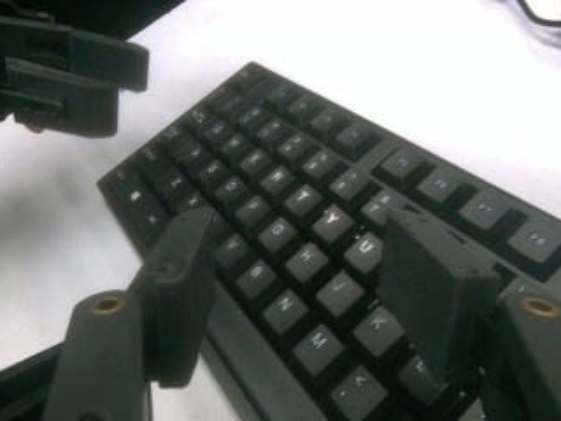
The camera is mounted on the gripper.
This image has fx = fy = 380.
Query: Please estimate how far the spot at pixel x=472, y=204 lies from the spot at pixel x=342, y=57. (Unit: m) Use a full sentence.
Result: The 3D distance between the spot at pixel x=472, y=204 and the spot at pixel x=342, y=57 comes to 0.156m.
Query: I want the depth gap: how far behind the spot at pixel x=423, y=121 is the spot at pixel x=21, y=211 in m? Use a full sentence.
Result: Taking the spot at pixel x=423, y=121 as the reference, the spot at pixel x=21, y=211 is farther away by 0.048m.
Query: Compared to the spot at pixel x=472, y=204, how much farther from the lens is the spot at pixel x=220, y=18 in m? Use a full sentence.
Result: The spot at pixel x=220, y=18 is farther from the camera than the spot at pixel x=472, y=204 by 0.199m.
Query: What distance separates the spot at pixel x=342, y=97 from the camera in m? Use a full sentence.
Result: Relative to the camera, the spot at pixel x=342, y=97 sits at a depth of 0.235m.
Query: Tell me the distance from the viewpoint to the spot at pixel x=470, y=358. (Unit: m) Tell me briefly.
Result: The depth at the spot at pixel x=470, y=358 is 0.073m.
